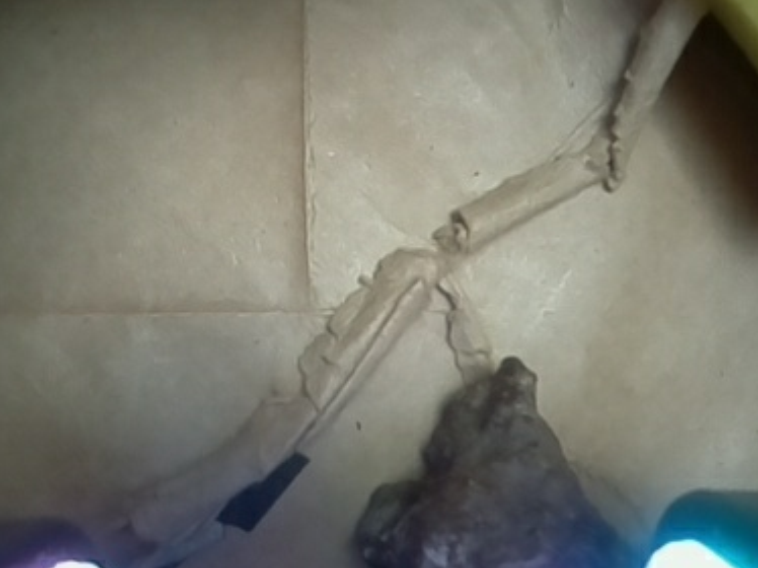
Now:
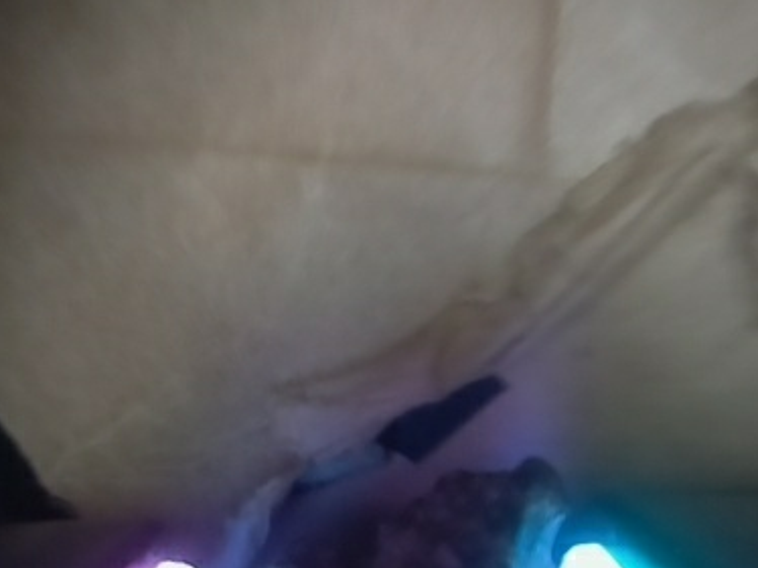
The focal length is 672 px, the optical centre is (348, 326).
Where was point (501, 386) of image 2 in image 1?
[304, 461]
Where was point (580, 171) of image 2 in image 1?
[335, 301]
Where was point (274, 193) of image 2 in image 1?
[109, 340]
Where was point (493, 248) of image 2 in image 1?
[282, 361]
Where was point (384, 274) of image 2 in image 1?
[204, 391]
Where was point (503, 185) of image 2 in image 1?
[283, 316]
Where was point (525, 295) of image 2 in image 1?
[310, 391]
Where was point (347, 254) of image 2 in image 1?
[174, 380]
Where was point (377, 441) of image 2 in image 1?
[218, 520]
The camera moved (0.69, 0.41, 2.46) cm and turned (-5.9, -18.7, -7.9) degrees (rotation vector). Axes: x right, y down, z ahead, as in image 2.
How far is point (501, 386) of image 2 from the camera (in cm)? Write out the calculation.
Same point in image 1: (304, 461)
Lens distortion: small
Without the rotation = (304, 461) rotated by (5.9, 18.7, 7.9) degrees = (512, 401)
Disparity in y = 401 - 386 = 15 px
Pixels from centre = 401 - 326 = 75 px
Depth = (focal length * move down - pixels from centre * move ahead) / disparity = (672 * 0.41 - 75 * 2.46) / 15 = (275.52 - 184.5) / 15 = 91.02 / 15 = 6.1 cm
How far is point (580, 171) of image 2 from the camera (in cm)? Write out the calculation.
Same point in image 1: (335, 301)
Lens distortion: small
Without the rotation = (335, 301) rotated by (5.9, 18.7, 7.9) degrees = (570, 242)
Disparity in y = 242 - 171 = 71 px
Pixels from centre = 242 - 326 = -84 px
Depth = (focal length * move down - pixels from centre * move ahead) / disparity = (672 * 0.41 - (-84) * 2.46) / 71 = (275.52 - (-206.64)) / 71 = 482.16 / 71 = 6.8 cm
